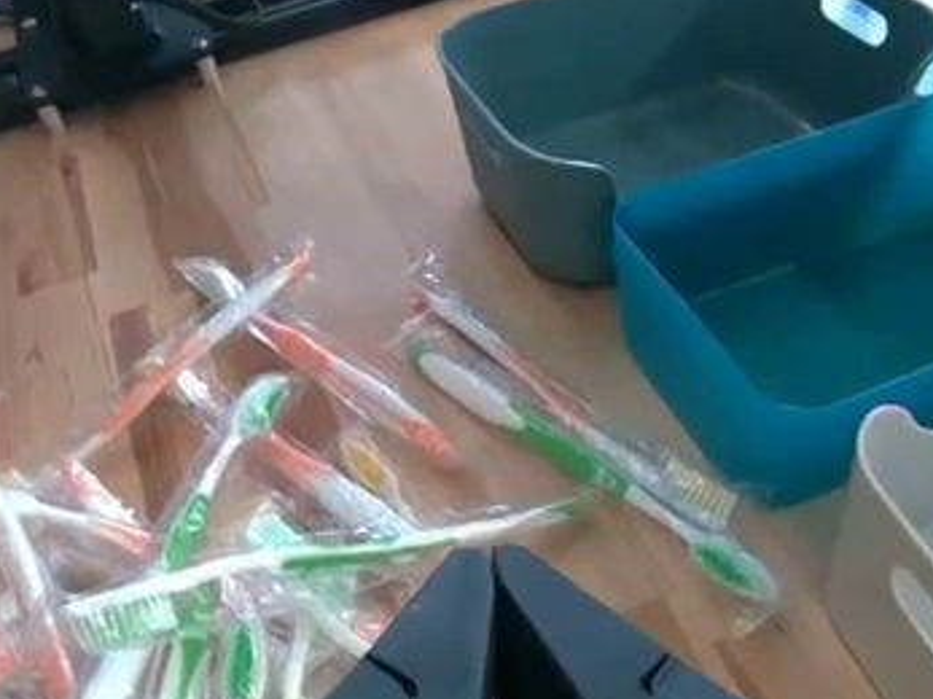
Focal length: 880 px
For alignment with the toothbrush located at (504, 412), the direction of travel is right.
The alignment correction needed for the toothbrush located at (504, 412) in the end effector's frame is 24 mm to the right and 65 mm down.
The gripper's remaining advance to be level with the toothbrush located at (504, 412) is 244 mm.
